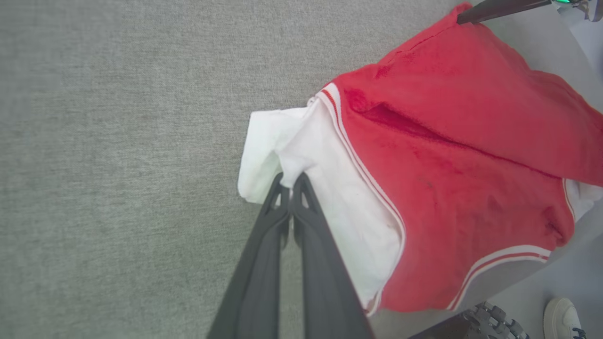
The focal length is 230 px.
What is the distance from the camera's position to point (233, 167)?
14.7cm

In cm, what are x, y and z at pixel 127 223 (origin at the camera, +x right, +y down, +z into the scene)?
(-9.5, 3.5, 12.4)

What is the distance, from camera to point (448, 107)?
0.212 meters

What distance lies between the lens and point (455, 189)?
20.5 centimetres

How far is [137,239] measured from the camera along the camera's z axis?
125 mm

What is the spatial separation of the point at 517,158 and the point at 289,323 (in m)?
0.274

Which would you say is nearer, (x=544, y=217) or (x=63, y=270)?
(x=63, y=270)

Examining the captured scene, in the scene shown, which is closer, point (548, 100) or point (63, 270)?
point (63, 270)

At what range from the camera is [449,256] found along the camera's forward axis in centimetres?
19.0

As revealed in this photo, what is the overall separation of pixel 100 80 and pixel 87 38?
0.032 m

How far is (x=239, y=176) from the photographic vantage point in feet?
0.477

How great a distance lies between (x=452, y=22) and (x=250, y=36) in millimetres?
227

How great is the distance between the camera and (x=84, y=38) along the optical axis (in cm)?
13.9

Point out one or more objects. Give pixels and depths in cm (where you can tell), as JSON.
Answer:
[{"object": "white shoe", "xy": [560, 319]}, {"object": "garment", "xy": [447, 155], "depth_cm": 20.5}]

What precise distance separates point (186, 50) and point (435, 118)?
0.204 meters

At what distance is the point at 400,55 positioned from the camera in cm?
20.8

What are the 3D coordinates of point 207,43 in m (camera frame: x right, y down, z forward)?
(-0.066, -0.082, 0.161)
